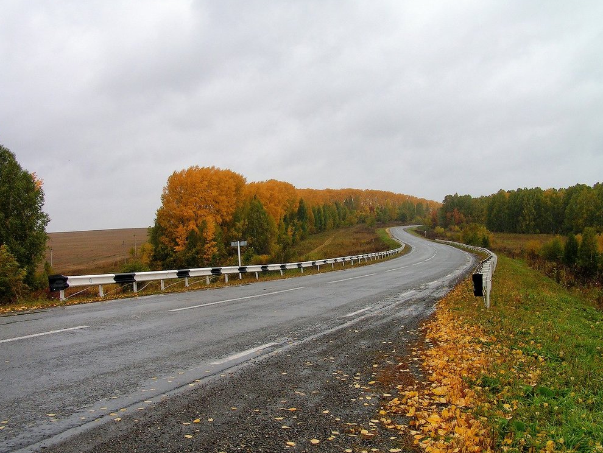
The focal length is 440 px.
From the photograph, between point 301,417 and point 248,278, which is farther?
point 248,278

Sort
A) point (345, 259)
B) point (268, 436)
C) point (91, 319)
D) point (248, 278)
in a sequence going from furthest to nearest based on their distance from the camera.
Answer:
point (345, 259)
point (248, 278)
point (91, 319)
point (268, 436)

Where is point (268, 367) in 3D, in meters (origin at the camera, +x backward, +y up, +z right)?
(-5.95, -1.92, -0.45)

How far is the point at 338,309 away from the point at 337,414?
7.13 m

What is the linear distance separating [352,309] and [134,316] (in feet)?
17.4

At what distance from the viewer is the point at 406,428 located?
4.10 meters

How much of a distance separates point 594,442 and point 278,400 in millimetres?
2930

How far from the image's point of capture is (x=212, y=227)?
48.1m

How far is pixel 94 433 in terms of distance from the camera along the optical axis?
12.4ft

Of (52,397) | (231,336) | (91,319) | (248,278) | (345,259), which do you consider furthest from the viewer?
(345,259)

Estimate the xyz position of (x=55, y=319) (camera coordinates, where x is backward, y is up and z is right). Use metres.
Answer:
(-9.62, -2.06, -5.41)

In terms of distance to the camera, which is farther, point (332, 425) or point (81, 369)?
point (81, 369)

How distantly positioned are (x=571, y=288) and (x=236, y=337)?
2466cm

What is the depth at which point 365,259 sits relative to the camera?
139ft

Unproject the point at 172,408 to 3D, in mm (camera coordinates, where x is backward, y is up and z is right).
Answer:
(-4382, -1819, -1288)

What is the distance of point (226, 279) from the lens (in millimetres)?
21914

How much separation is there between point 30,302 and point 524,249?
70113 millimetres

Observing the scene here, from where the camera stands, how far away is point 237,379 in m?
5.40

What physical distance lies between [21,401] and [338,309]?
7860 mm

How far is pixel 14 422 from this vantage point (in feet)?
13.1

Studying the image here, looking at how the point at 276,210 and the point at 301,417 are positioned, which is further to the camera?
the point at 276,210

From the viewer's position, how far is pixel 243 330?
8377 millimetres

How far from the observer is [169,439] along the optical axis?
370 cm
